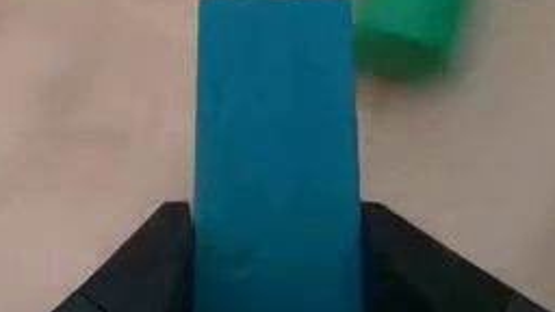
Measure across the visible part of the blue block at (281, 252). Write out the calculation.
True span ≈ 2.1 cm
Endpoints: (196, 252), (358, 252)
Span in pixels = 358 - 196 = 162 px
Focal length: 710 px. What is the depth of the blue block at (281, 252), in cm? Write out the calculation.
Distance from the camera = focal length · true span / span in pixels = 710 · 2.1 / 162 = 9.2 cm
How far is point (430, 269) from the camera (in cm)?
8.1
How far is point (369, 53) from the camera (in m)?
0.16
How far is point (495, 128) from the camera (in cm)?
16.9
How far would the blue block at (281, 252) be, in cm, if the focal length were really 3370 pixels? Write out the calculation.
Distance from the camera = focal length · true span / span in pixels = 3370 · 2.1 / 162 = 43.7 cm
